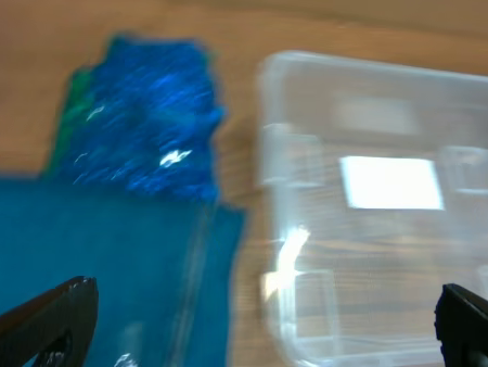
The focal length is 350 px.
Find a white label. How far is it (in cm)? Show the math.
Location: (387, 182)
Edges: (391, 157), (391, 209)
Span in pixels = 209 - 157 = 52 px
Actual span ≈ 7.2 cm
Depth = focal length · actual span / span in pixels = 350 · 7.2 / 52 = 48.5 cm
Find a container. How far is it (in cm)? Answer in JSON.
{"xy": [435, 181], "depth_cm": 47.7}
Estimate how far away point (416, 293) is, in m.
0.404
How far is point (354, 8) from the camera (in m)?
0.580
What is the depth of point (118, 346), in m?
0.294
